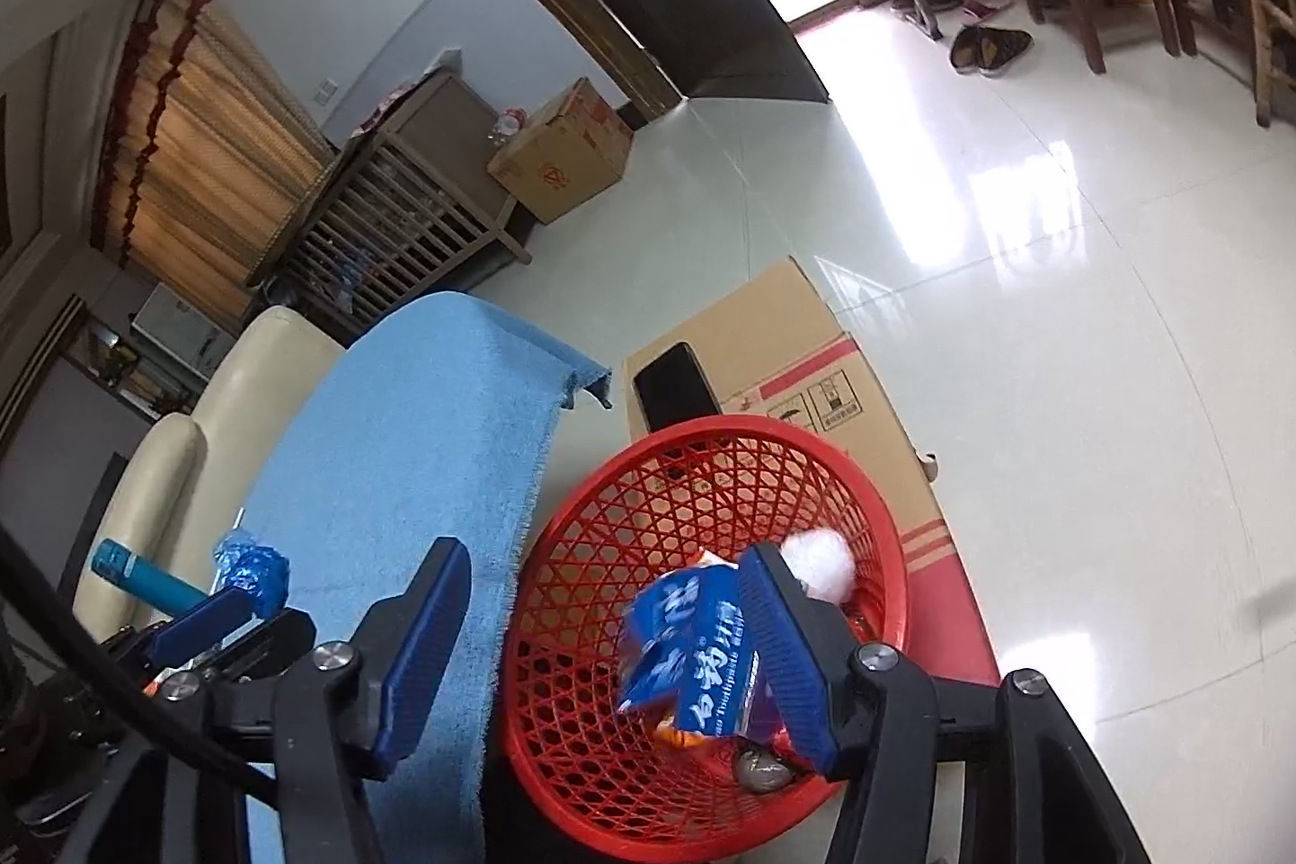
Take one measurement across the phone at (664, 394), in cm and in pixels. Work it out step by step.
Real span ≈ 7.0 cm
Edges: (641, 406), (704, 375)
Span in pixels = √((704 − 641)² + (406 − 375)²) = 70 px
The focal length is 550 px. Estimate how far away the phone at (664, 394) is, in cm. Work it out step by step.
Depth = focal length × real span ÷ span in pixels = 550 × 7.0 ÷ 70 = 55.0 cm
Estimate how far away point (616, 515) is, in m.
0.354
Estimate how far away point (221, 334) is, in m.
3.882
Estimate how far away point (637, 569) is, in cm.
35.8
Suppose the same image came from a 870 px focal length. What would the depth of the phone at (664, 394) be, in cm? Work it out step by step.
Depth = focal length × real span ÷ span in pixels = 870 × 7.0 ÷ 70 = 87.0 cm
